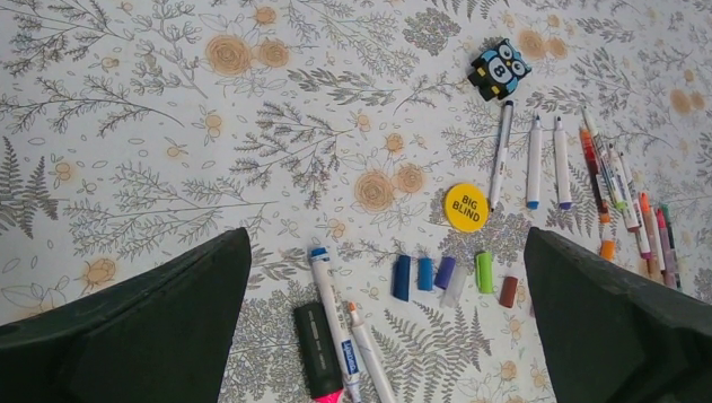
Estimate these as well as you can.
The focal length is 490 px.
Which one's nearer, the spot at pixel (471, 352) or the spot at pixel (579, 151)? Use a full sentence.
Comparing how far the spot at pixel (471, 352) and the spot at pixel (579, 151) are from the camera, the nearer is the spot at pixel (471, 352).
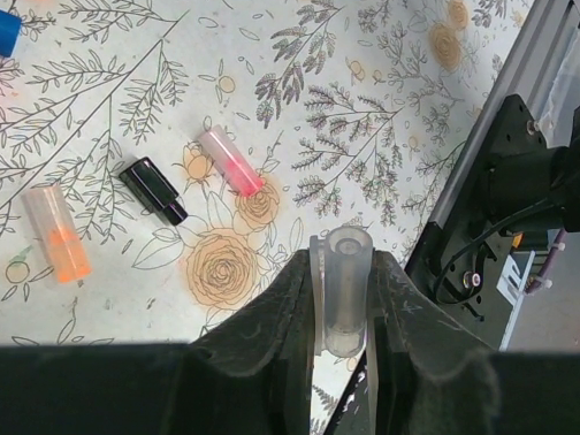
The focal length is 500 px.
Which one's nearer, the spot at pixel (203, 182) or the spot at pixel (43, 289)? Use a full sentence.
Comparing how far the spot at pixel (203, 182) and the spot at pixel (43, 289) are from the camera, the nearer is the spot at pixel (43, 289).
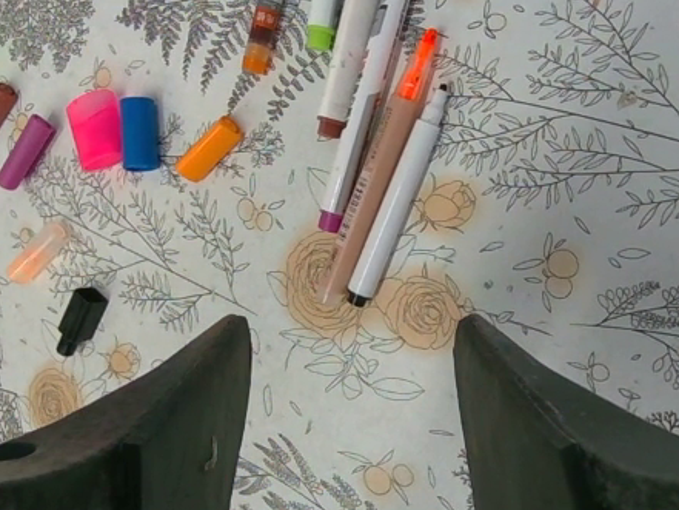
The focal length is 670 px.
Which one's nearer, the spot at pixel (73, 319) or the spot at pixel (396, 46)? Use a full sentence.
Comparing how far the spot at pixel (73, 319) and the spot at pixel (396, 46) are from the camera, the nearer is the spot at pixel (396, 46).
